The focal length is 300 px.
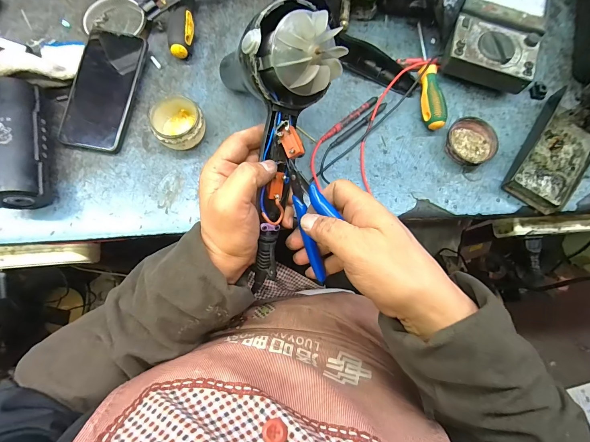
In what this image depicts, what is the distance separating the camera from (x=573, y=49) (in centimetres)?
44.2

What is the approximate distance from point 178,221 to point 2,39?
1.265 ft

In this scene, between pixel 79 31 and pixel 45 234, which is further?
pixel 79 31

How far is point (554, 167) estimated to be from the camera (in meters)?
0.381

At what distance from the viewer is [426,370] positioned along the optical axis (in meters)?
0.239

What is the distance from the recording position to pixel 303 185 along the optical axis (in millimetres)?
280

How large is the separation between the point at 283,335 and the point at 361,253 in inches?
5.99

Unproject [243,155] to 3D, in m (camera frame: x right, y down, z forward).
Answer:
(-0.051, -0.064, 0.294)

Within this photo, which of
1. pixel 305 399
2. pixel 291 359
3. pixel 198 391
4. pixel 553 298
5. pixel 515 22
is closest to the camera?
pixel 198 391

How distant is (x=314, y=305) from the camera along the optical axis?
1.203 feet

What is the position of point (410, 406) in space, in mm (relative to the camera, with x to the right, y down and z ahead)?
(104, 167, 268)

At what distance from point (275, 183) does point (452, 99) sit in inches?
11.81

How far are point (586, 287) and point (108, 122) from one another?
1.542 m

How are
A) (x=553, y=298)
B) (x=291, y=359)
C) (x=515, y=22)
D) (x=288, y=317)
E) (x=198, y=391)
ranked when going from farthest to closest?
(x=553, y=298)
(x=515, y=22)
(x=288, y=317)
(x=291, y=359)
(x=198, y=391)

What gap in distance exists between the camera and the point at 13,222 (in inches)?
14.29

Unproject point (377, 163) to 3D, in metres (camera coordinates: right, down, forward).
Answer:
(0.107, -0.076, 0.389)

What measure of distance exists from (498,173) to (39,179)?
0.563 m

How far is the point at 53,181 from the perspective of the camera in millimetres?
376

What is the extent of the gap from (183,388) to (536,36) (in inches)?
21.86

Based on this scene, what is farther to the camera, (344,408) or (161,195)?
(161,195)

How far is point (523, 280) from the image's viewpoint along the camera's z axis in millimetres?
1128

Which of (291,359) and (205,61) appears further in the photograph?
(205,61)

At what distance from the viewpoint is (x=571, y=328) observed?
115.1 centimetres
